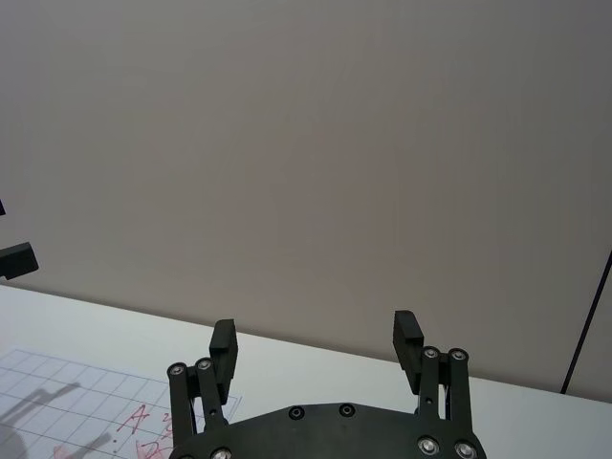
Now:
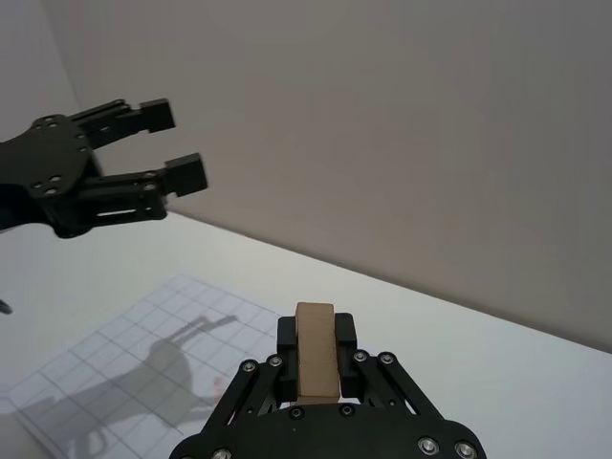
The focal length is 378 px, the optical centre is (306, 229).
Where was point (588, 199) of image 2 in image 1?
[351, 255]
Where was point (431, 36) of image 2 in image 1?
[237, 141]
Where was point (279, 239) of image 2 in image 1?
[127, 302]
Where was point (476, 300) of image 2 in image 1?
[295, 337]
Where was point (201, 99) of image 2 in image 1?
[39, 174]
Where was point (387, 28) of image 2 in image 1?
[205, 131]
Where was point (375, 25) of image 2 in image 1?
[196, 128]
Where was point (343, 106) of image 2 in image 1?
[176, 187]
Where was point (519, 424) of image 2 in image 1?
hidden
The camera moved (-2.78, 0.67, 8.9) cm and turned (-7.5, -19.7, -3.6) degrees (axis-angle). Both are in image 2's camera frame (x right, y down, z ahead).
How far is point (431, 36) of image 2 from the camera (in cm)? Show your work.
Same point in image 1: (237, 141)
Lens distortion: small
With the camera's turn undone = (237, 141) rotated by (7.5, 19.7, 3.6) degrees = (376, 86)
Disparity in x = 376 - 431 = -55 px
Pixels from centre = 376 - 306 = 70 px
Depth = (focal length · move right - pixels from centre · move ahead) / disparity = (378 · (-2.78) - 70 · 8.9) / (-55) = (-1050.84 - 623) / (-55) = -1673.84 / (-55) = 30.4 cm
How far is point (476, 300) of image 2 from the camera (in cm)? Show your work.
Same point in image 1: (295, 337)
Lens distortion: small
With the camera's turn undone = (295, 337) rotated by (7.5, 19.7, 3.6) degrees = (422, 292)
Disparity in x = 422 - 476 = -54 px
Pixels from centre = 422 - 306 = 116 px
Depth = (focal length · move right - pixels from centre · move ahead) / disparity = (378 · (-2.78) - 116 · 8.9) / (-54) = (-1050.84 - 1032.4) / (-54) = -2083.24 / (-54) = 38.6 cm
